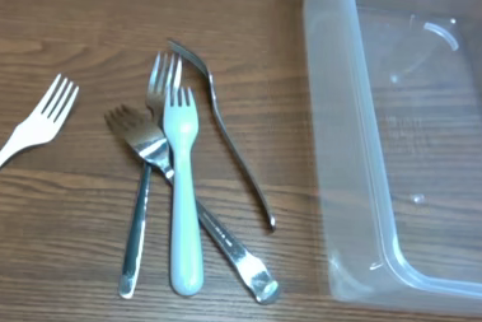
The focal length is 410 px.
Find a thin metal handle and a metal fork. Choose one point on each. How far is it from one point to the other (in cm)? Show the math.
Thin metal handle: pixel (130, 269), depth ≈ 27.6 cm
Metal fork: pixel (130, 122), depth ≈ 31.2 cm
Difference across the image ≈ 10.4 cm
Depth difference = 31.2 − 27.6 = 3.6 cm
Total distance = √(difference across the image² + depth difference²) = √(10.4² + 3.6²) = 11.0 cm
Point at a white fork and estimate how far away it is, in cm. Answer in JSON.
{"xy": [181, 122], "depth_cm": 30.5}
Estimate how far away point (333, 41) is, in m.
0.295
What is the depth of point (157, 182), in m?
0.308
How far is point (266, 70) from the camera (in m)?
0.366
